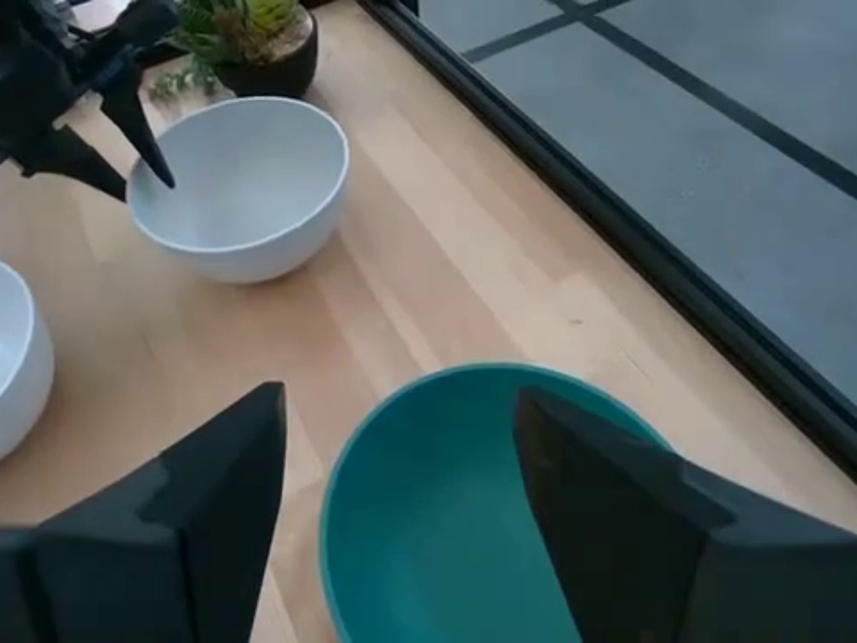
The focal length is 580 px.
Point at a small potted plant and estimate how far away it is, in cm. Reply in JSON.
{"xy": [249, 38], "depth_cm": 47.4}
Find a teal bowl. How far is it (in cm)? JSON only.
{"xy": [438, 574], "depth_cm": 27.5}
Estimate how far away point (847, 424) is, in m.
0.303
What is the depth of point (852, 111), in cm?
171.5
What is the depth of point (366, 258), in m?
0.418
